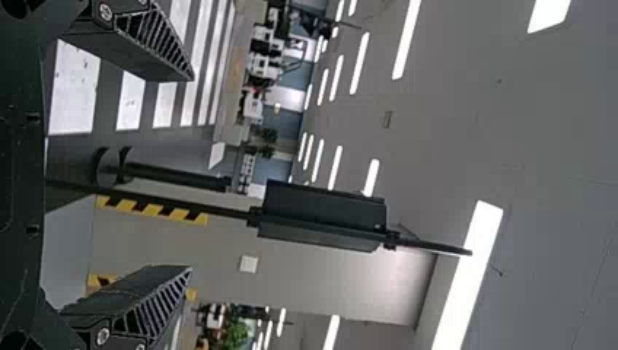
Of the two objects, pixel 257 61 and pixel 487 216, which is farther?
pixel 257 61

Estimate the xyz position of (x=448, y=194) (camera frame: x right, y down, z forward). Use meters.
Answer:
(1.167, 0.180, 2.654)

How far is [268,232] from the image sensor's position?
5.610 feet

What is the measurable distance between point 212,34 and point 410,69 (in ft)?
9.475

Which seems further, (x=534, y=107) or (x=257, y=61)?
(x=257, y=61)

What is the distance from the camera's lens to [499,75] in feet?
7.583

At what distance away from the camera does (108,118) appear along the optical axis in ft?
7.103

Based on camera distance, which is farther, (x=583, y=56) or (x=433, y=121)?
(x=433, y=121)

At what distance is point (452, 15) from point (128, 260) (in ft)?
11.883

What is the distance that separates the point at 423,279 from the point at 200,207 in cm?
196.9

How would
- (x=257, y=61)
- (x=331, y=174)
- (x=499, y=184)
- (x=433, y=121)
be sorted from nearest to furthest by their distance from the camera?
(x=499, y=184)
(x=433, y=121)
(x=331, y=174)
(x=257, y=61)

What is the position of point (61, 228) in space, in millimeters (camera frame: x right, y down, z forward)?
(-1483, 329, 1870)

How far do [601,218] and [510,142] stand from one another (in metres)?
0.749

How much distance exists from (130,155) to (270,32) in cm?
700.2

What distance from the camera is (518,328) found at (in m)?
1.756

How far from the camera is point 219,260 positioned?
2377 mm

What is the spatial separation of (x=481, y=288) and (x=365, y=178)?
278.4 centimetres

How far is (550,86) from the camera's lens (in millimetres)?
1855

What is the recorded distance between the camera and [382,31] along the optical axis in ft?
17.263

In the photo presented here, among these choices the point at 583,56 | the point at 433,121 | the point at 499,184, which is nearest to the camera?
the point at 583,56

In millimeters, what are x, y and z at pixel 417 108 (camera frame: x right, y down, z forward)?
(1191, -717, 3482)

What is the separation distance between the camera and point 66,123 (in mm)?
1721

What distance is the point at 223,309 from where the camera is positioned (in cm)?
851.0
